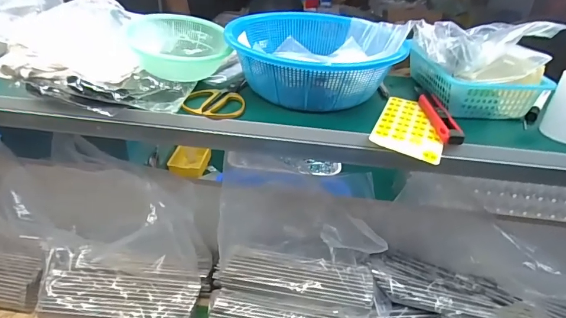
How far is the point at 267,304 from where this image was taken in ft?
2.390

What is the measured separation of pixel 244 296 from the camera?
2.410 feet

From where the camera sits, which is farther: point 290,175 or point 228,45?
point 290,175

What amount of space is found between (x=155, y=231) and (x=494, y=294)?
642 millimetres

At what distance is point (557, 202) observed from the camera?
94.3 centimetres

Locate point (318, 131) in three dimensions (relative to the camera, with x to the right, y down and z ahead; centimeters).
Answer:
(5.0, -3.9, 55.6)

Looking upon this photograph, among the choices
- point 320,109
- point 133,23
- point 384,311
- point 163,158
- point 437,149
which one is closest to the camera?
point 437,149

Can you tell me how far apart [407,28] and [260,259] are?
483mm

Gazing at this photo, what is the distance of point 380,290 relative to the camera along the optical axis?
73.4 cm

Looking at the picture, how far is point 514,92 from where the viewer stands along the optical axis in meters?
0.571

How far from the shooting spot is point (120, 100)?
1.733ft

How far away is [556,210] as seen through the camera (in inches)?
35.06

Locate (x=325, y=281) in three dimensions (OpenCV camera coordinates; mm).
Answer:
(78, 226, 727)

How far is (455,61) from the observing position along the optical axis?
575 millimetres

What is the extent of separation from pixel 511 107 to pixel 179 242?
588 mm

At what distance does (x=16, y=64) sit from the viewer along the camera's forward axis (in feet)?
1.754

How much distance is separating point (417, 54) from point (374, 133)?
236mm

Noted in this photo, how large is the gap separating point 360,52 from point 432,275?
45.1cm

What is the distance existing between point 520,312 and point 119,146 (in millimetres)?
867

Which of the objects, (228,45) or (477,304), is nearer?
(228,45)

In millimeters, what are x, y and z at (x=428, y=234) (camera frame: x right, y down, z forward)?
(269, 141, 729)

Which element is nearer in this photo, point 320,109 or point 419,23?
point 320,109

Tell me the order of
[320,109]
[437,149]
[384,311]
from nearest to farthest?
[437,149]
[320,109]
[384,311]
